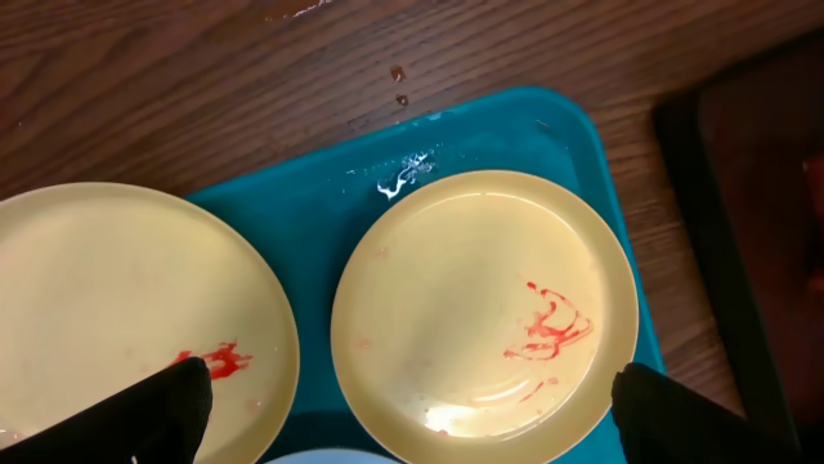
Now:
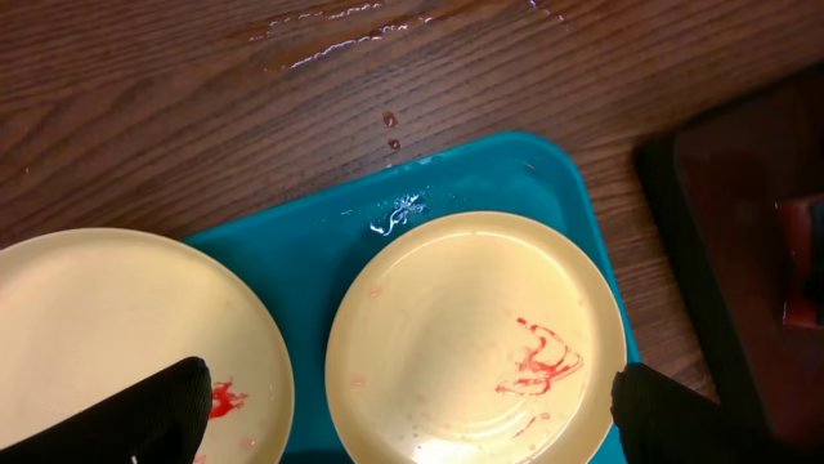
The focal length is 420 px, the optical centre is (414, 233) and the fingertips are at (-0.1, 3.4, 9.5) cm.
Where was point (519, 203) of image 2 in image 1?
[532, 162]
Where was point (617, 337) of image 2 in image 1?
[629, 303]
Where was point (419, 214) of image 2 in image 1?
[427, 173]
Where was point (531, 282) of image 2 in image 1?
[542, 246]
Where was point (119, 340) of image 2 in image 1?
[121, 301]
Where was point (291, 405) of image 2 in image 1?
[296, 366]
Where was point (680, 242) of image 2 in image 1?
[699, 206]
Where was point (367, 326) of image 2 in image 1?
[374, 289]
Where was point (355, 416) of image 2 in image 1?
[361, 378]
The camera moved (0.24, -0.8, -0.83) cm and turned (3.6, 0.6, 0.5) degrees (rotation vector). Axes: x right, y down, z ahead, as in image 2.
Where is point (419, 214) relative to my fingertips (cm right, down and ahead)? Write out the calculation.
In image 1: (427, 173)
Lens distortion: small
Without the rotation = (427, 173) rotated by (-3.6, -0.6, -0.5) degrees = (422, 200)
Shift in y = 200 − 214 = -14 px
Pixels from centre = 200 − 233 = -33 px
Depth = (focal length × move down − pixels from centre × move ahead) ÷ shift = (420 × (-0.8) − (-33) × (-0.83)) ÷ (-14) = (-336 − 27.39) ÷ (-14) = -363.39 ÷ (-14) = 26.0 cm
Right of the camera = (x − centre x) × depth ÷ focal length = (419 − 414) × 26.0 ÷ 420 = 0.3 cm
Down from the camera = (y − centre y) × depth ÷ focal length = (214 − 233) × 26.0 ÷ 420 = -1.2 cm
Offset = (right, down, depth) − fingertips = (0.3, -1.2, 26.0) − (-0.1, 3.4, 9.5) = (0.4, -4.6, 16.5) cm
Would the fingertips close on that exact spot? no
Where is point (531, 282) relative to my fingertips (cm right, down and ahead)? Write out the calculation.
In image 1: (542, 246)
Lens distortion: small
Without the rotation = (542, 246) rotated by (-3.6, -0.6, -0.5) degrees = (538, 271)
Shift in y = 271 − 282 = -11 px
Pixels from centre = 271 − 233 = 38 px
Depth = (focal length × move down − pixels from centre × move ahead) ÷ shift = (420 × (-0.8) − 38 × (-0.83)) ÷ (-11) = (-336 − (-31.54)) ÷ (-11) = -304.46 ÷ (-11) = 27.7 cm
Right of the camera = (x − centre x) × depth ÷ focal length = (531 − 414) × 27.7 ÷ 420 = 7.7 cm
Down from the camera = (y − centre y) × depth ÷ focal length = (282 − 233) × 27.7 ÷ 420 = 3.2 cm
Offset = (right, down, depth) − fingertips = (7.7, 3.2, 27.7) − (-0.1, 3.4, 9.5) = (7.8, -0.2, 18.2) cm
Would the fingertips close on that exact spot? no
